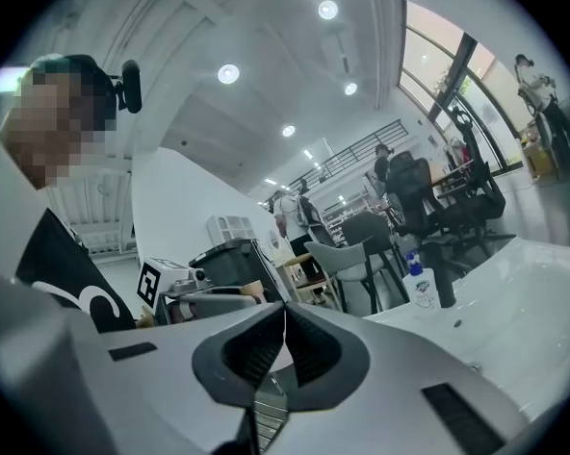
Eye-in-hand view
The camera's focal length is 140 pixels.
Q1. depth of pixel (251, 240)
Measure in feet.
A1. ~4.3ft.

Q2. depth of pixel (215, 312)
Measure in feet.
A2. ~0.5ft.

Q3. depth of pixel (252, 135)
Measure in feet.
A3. ~17.1ft.

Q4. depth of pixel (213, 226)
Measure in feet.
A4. ~8.0ft.

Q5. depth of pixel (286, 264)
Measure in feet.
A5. ~4.3ft.

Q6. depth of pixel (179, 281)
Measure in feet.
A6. ~0.6ft.

